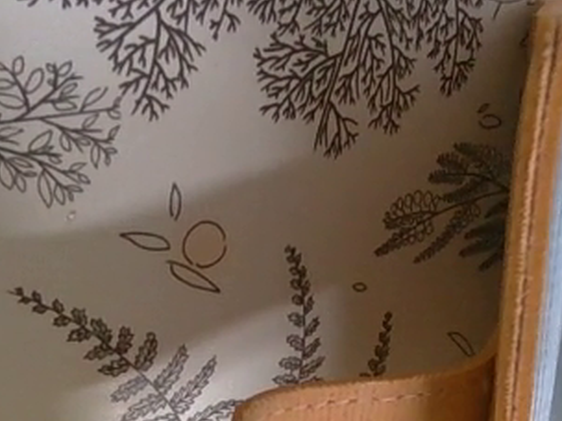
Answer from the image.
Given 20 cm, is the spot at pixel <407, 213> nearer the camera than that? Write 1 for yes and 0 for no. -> 1
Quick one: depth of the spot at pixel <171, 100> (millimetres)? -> Roughly 98 mm
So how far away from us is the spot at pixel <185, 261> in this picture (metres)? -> Roughly 0.105 m
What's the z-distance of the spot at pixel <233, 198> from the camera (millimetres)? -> Roughly 107 mm
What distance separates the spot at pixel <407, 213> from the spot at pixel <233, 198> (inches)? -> Roughly 1.5 in
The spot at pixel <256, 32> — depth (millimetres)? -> Roughly 103 mm
